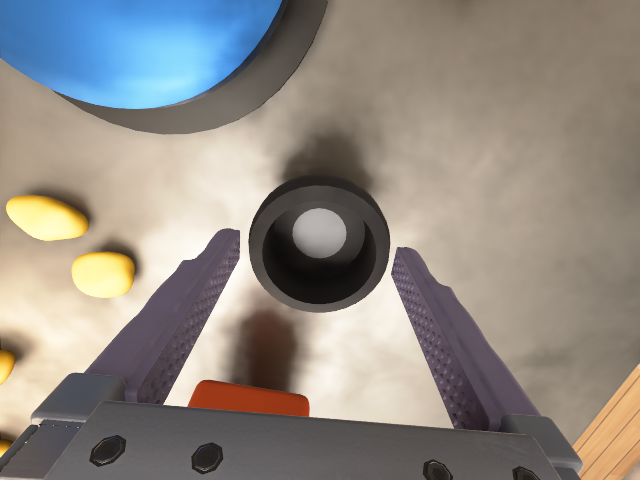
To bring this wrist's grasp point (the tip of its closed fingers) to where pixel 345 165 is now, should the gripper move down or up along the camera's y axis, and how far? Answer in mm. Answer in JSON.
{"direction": "up", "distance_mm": 55}

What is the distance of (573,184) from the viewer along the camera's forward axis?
210 millimetres

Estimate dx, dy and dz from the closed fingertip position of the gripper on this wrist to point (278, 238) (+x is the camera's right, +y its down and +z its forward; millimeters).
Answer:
(-24, -8, 22)

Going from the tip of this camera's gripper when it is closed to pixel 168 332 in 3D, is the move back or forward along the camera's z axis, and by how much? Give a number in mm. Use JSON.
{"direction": "back", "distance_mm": 79}

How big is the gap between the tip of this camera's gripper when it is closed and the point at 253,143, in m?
0.09

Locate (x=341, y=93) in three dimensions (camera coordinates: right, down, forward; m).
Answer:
(0.013, -0.087, 0.189)

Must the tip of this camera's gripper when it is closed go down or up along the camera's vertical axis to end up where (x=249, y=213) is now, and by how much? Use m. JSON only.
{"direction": "up", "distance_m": 0.025}

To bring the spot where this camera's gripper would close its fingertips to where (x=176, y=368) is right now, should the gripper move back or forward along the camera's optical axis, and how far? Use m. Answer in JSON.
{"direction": "back", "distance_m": 0.075}

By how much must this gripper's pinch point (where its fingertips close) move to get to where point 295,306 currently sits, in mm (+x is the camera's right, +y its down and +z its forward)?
(-12, 30, 7)

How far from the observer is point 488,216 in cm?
21.9

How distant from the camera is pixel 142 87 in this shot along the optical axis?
14.6 cm

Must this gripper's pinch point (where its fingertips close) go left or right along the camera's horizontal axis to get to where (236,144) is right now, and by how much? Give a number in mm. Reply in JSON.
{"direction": "left", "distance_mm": 51}

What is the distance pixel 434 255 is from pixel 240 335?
0.16 m

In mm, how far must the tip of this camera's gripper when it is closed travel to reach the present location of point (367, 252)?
33

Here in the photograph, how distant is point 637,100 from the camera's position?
0.19m

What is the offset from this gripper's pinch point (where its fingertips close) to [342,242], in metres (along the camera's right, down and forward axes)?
(0.015, -0.005, 0.023)

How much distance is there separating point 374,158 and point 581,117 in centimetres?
12.7

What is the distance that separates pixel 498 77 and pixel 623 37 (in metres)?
0.07

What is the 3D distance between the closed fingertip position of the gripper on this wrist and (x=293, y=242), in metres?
0.03

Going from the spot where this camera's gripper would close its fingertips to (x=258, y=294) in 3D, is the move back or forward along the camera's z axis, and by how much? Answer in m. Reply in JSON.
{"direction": "forward", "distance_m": 0.075}
